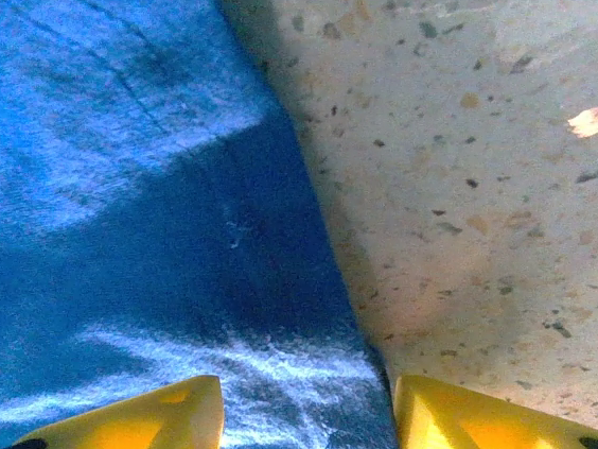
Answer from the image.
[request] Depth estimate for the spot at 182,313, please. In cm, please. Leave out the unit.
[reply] 8.9
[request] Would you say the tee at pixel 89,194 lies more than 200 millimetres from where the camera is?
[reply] No
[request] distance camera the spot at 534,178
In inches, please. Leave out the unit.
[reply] 2.4
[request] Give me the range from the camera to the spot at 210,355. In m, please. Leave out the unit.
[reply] 0.094
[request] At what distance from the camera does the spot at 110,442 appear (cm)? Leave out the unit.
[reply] 7.0
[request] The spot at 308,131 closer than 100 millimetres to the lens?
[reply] Yes
